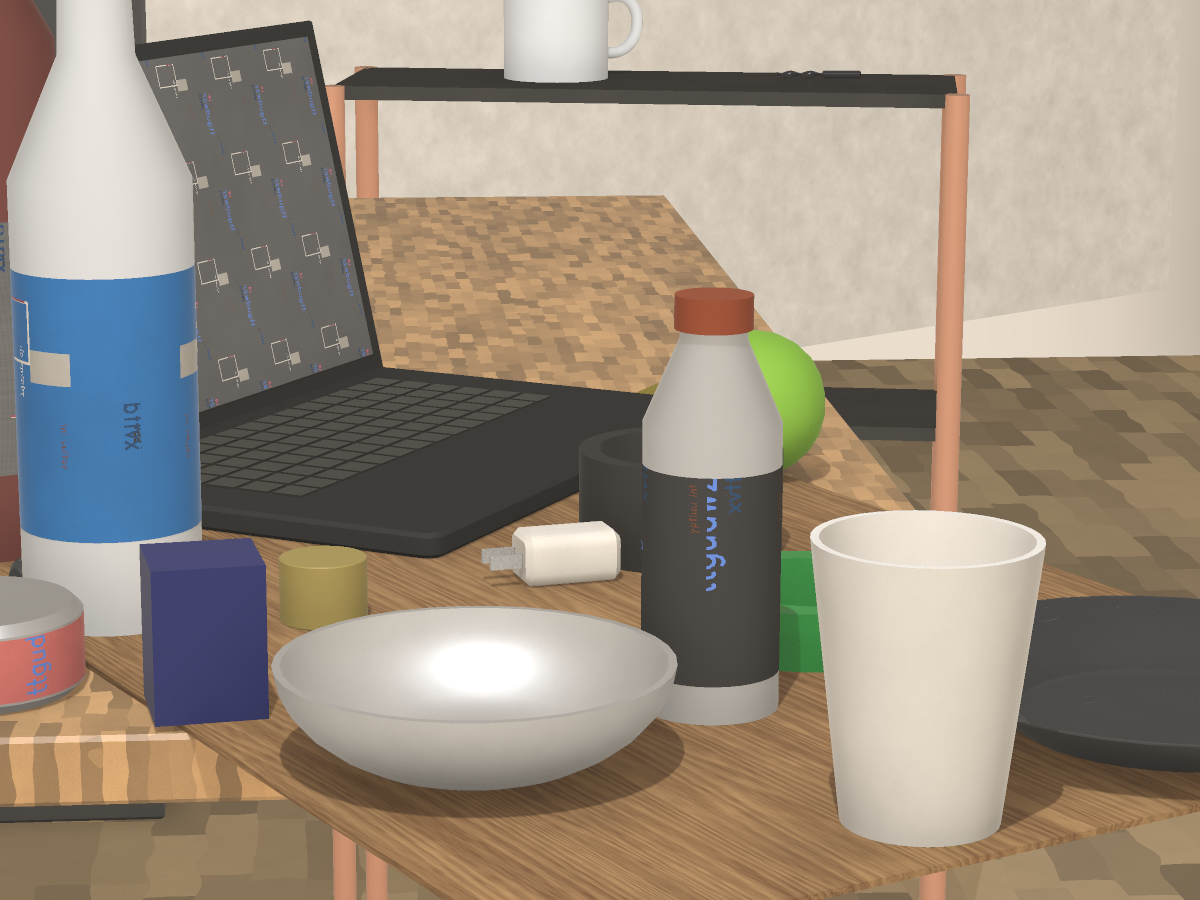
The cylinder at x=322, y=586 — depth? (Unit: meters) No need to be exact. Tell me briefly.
1.3 metres from the camera.
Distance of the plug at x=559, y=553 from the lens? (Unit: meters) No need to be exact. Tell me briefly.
Around 1.3 metres.
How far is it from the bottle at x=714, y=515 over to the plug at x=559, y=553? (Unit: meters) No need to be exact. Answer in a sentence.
They're about 0.2 metres apart.
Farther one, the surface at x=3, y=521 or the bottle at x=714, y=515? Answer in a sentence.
That would be the surface at x=3, y=521.
